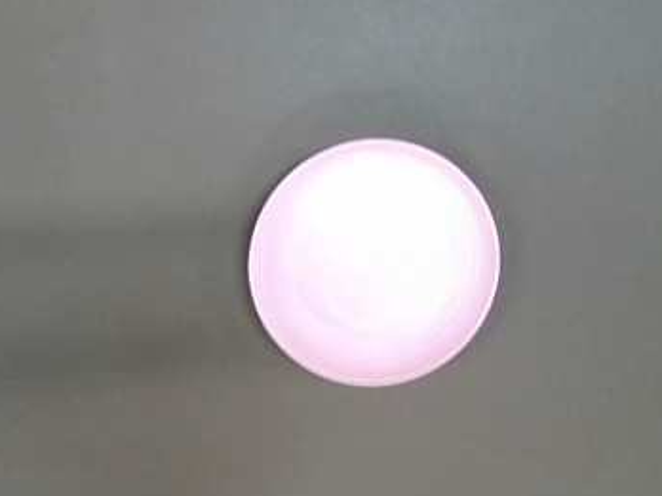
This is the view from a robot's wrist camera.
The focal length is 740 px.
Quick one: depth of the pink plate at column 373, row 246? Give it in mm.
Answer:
Depth: 596 mm.
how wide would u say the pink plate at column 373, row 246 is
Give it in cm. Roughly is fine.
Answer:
roughly 20 cm
